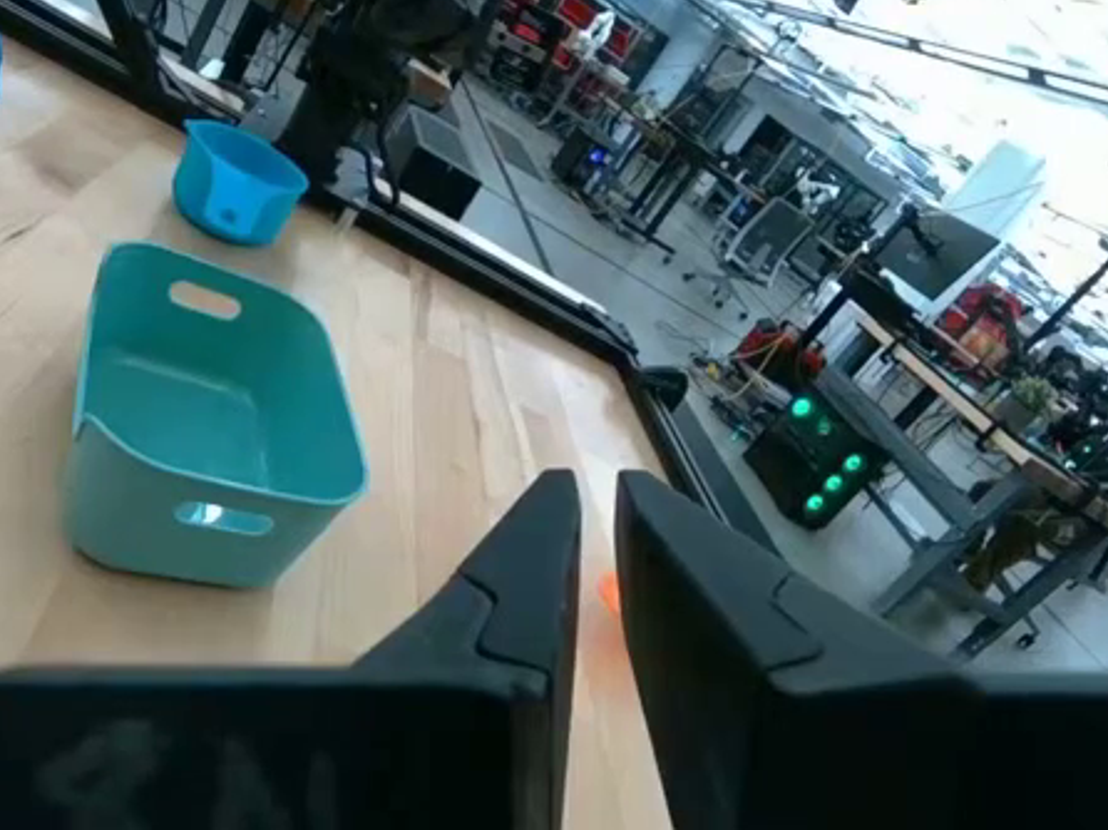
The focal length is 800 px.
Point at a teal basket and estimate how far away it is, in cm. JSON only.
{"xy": [165, 423], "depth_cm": 36.1}
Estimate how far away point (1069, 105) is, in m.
4.251
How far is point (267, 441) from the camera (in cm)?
38.4
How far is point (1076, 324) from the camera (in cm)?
367.2
